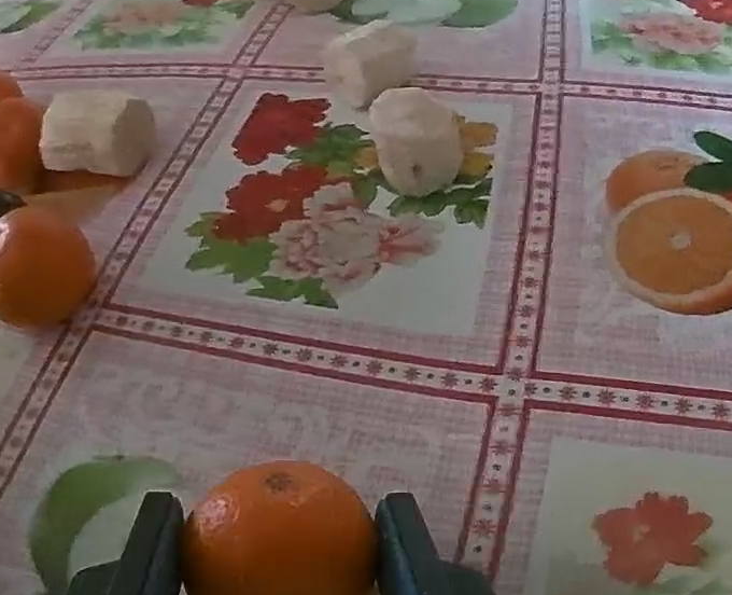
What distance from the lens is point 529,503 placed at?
0.441 feet

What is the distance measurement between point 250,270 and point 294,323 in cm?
2.5

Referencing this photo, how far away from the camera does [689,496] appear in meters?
0.126

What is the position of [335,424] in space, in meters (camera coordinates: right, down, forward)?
(-0.007, 0.030, 0.154)

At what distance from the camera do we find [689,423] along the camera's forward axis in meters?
0.137

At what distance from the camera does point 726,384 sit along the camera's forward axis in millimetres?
141

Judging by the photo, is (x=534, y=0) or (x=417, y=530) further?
(x=534, y=0)

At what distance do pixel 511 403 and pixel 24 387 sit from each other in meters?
0.131

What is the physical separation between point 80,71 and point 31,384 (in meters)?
0.168

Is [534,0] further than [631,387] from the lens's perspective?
Yes

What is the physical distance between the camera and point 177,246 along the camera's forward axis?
0.195 metres

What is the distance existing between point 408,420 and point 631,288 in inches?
2.69

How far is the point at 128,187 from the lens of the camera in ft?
0.709

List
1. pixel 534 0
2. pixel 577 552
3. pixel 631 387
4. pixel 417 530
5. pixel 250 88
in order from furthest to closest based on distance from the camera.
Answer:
pixel 534 0 → pixel 250 88 → pixel 631 387 → pixel 577 552 → pixel 417 530

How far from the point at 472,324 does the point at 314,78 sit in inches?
5.06

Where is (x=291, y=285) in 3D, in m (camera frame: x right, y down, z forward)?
(-0.021, -0.003, 0.182)

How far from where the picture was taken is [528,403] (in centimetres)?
14.9

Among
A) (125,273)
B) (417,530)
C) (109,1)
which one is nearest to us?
(417,530)

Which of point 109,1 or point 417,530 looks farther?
point 109,1

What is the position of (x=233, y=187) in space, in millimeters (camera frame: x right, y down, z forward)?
(-42, -36, 210)

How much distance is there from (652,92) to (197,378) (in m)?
0.181

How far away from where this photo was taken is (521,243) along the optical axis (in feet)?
0.592

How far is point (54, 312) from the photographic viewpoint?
0.551 ft
